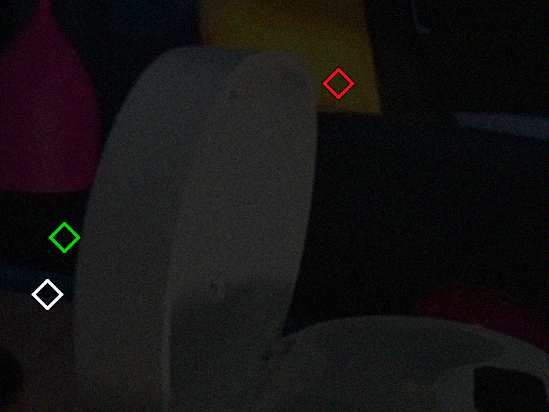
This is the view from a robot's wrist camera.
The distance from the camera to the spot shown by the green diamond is 83 cm.
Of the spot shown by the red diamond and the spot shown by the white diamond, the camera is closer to the spot shown by the red diamond.
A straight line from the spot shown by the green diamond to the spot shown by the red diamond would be 66 cm long.
